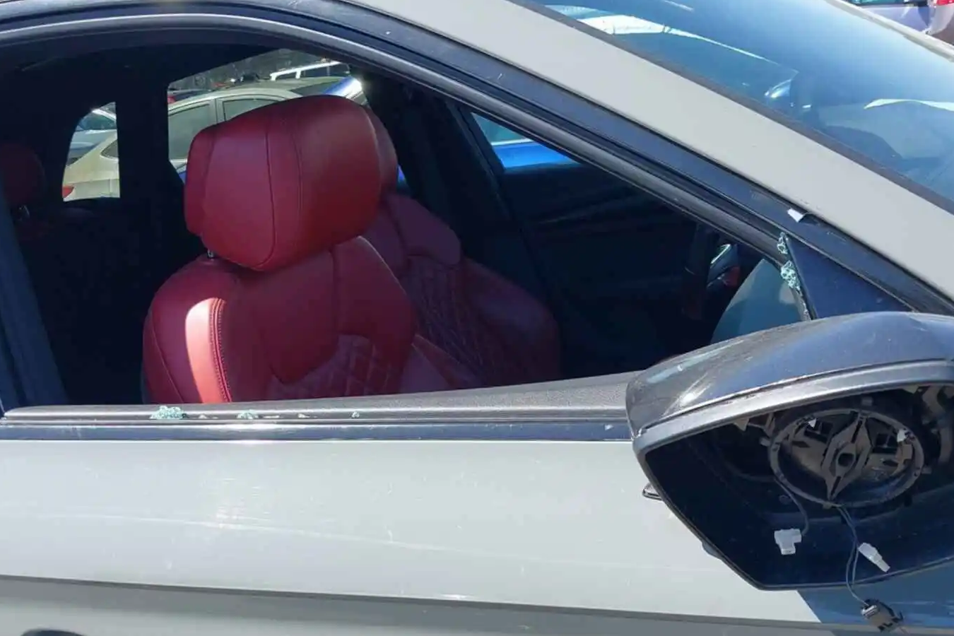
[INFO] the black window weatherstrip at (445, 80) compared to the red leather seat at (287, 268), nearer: The black window weatherstrip.
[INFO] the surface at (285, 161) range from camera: 219 centimeters.
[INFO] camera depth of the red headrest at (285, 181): 219 centimeters.
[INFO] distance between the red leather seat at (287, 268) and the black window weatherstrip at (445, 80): 60 centimeters.
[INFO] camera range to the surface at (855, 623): 162 centimeters.
